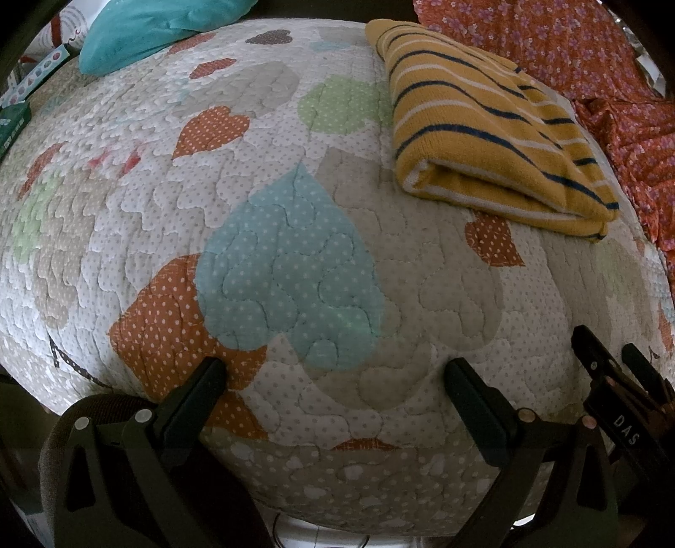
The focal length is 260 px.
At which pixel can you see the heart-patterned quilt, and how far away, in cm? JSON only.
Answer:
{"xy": [287, 261], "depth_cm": 11.4}

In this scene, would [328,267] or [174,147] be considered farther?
[174,147]

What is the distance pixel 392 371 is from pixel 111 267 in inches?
6.08

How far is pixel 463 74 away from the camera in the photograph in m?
0.112

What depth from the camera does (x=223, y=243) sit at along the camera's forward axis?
115 millimetres

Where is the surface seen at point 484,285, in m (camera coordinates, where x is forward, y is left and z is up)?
(0.115, -0.074, -0.003)

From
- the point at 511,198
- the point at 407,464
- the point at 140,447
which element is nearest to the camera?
the point at 140,447

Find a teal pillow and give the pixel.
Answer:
(152, 30)

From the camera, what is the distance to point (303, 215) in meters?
0.122

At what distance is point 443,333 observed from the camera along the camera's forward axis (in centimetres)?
10.7

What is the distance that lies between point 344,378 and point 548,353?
0.111 metres

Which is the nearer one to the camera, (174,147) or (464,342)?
(464,342)

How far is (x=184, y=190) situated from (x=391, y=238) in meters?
0.116

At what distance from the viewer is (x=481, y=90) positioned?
0.369 ft

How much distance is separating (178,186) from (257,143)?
55 mm

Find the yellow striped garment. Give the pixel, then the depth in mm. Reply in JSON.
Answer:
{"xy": [493, 126], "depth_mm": 101}

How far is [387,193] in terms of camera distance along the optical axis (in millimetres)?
129

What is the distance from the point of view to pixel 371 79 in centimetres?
17.6

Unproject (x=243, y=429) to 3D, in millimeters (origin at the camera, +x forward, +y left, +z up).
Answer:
(91, 38, -62)

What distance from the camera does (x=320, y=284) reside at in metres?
0.111
